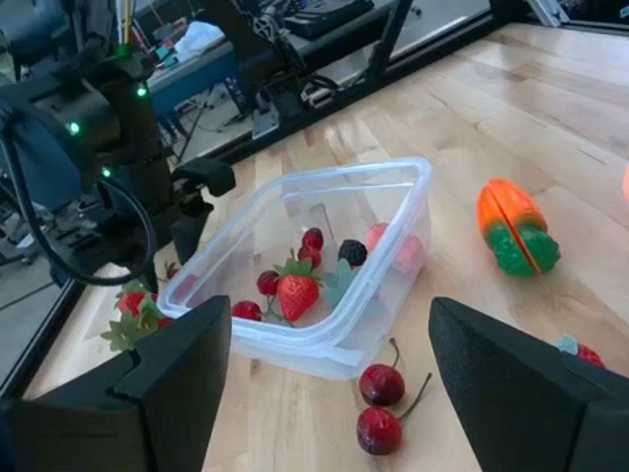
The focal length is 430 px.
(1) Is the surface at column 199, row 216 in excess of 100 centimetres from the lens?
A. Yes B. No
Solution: B.
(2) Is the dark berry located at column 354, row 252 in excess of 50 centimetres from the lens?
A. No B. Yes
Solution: A.
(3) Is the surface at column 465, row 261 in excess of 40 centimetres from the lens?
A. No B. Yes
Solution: A.
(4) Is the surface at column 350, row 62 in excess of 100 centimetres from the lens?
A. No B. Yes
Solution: A.
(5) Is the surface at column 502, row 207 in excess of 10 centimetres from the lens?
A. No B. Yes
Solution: B.
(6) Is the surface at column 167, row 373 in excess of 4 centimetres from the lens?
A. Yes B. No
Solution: A.
